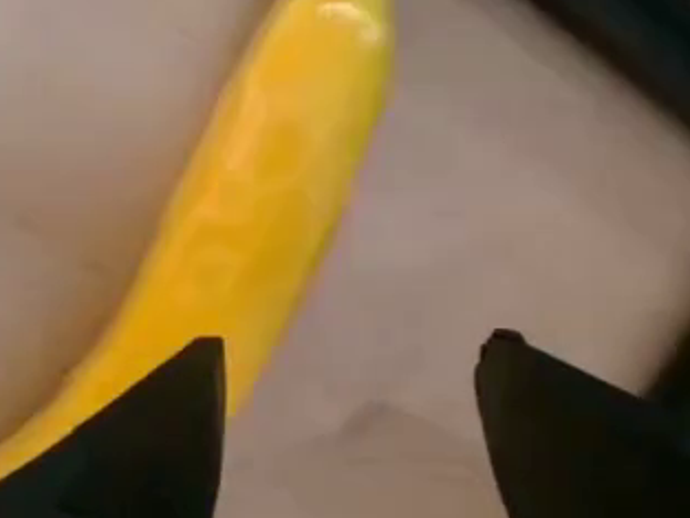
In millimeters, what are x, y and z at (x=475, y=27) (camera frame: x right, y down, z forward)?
(31, -56, 176)

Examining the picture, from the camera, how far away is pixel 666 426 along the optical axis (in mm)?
77

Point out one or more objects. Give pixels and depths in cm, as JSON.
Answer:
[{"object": "banana", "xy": [223, 250], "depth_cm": 15.6}]

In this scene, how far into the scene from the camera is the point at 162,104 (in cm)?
15.4

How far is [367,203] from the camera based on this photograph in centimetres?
17.8

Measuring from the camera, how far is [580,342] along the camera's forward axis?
21.4 centimetres

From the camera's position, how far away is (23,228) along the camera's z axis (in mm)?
150

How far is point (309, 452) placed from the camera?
191mm

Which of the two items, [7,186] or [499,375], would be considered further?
[7,186]

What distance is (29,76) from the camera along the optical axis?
0.469 feet

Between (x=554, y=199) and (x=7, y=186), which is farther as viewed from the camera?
(x=554, y=199)

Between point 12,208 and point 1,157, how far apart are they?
0.011 meters

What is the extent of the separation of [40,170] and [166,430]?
0.319ft

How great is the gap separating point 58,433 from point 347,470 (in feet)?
0.261

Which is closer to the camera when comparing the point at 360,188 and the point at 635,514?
the point at 635,514

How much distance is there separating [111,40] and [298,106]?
0.042m

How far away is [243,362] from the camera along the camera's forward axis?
16.6 centimetres

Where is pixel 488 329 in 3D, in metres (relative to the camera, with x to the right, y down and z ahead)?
(0.039, 0.019, 0.201)
